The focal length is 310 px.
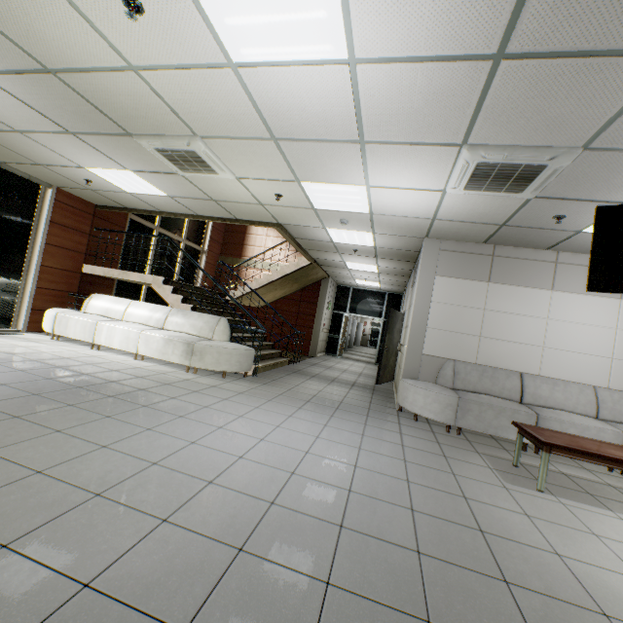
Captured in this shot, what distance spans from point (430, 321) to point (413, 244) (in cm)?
173

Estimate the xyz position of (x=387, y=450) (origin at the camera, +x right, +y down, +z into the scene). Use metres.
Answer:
(0.90, 1.63, 3.65)

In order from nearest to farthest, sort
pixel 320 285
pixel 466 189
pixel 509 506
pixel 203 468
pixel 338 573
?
pixel 338 573, pixel 203 468, pixel 509 506, pixel 466 189, pixel 320 285

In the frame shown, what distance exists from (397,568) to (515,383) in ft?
14.9

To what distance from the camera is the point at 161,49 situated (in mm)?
2541

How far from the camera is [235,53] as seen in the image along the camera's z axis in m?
2.45

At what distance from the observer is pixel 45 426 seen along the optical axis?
8.97 ft

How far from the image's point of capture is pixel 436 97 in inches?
99.8

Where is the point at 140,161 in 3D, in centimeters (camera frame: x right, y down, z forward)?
(-262, -231, 478)

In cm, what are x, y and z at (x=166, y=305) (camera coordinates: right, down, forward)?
(-522, -23, 1126)

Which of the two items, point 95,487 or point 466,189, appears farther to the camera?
point 466,189

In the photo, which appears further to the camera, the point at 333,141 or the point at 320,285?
the point at 320,285

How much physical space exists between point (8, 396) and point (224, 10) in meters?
4.05

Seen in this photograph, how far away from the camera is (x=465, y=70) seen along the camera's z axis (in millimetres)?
2240

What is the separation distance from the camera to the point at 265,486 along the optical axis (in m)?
2.42

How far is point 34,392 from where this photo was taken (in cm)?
347

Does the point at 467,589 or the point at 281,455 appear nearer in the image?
the point at 467,589

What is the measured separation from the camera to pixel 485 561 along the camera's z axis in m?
2.00

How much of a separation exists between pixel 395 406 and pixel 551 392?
252cm

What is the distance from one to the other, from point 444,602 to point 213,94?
4167mm

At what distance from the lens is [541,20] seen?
5.99 feet

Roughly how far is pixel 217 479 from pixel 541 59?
147 inches

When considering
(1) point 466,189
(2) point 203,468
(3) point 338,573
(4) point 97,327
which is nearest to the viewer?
(3) point 338,573
